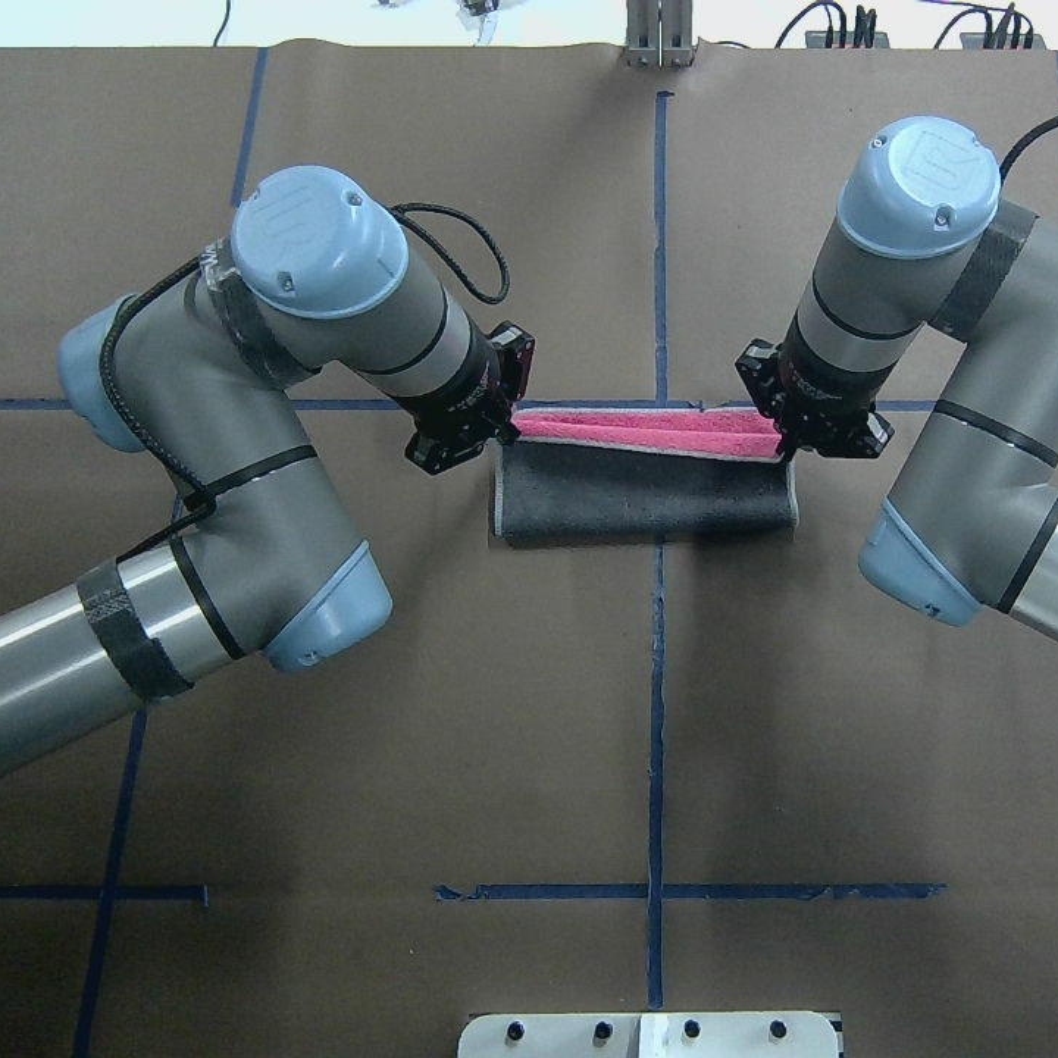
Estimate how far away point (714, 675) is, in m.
0.82
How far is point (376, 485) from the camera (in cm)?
86.6
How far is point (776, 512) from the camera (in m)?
0.85
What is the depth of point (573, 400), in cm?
89.8
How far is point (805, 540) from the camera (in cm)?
85.5
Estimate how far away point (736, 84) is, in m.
1.02
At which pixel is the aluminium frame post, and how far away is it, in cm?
(659, 33), 98.9 cm
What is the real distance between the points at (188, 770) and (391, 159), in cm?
58.2
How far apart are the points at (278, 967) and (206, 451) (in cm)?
40.4
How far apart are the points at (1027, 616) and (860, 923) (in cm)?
30.8
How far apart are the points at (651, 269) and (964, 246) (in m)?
0.45
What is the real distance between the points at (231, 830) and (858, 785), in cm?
47.2
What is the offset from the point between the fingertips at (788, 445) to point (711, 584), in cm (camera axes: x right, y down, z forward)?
-6.2, 11.3, 0.1
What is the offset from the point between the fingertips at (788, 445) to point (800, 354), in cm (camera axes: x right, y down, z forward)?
-0.9, -4.6, -16.7
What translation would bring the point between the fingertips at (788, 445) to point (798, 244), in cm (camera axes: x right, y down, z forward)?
2.2, -19.7, 11.7
